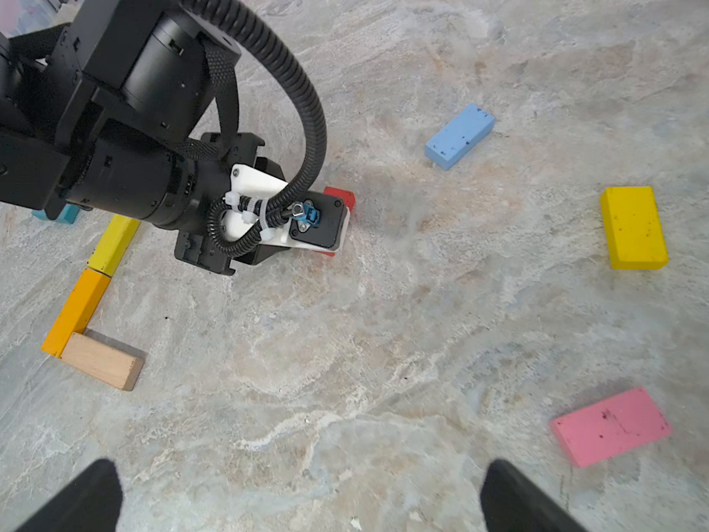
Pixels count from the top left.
Input: Must the jaws be moved left so they line up with the loose yellow block seen at (634,227)? (Y/N)
Output: N
Input: Must the jaws be moved left so they line up with the pink wooden block seen at (609,426)? (Y/N)
Output: N
Input: camera to the pink wooden block seen at (609,426) distance pls
(in centimetres)
Output: 25.5 cm
Input: What is the depth gap between the gripper fingertips and the loose yellow block seen at (634,227), along the approach direction only, in centimetres?
Output: 21.6 cm
